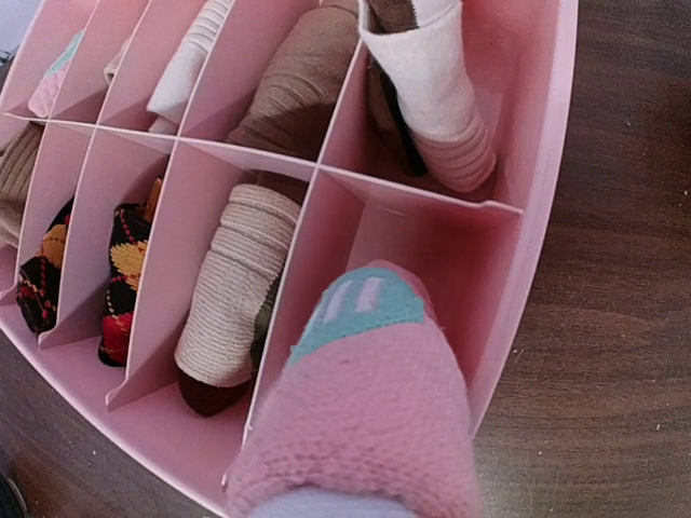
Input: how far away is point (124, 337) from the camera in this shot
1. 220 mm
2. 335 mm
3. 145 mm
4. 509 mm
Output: 3
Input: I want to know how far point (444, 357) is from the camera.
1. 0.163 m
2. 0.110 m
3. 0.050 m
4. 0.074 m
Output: 4
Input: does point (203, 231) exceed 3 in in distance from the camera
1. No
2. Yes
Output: 2
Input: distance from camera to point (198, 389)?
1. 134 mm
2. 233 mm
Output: 1
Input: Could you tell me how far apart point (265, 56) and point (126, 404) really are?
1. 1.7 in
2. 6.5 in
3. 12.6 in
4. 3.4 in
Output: 2
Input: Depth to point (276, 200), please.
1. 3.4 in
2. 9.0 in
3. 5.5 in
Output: 3
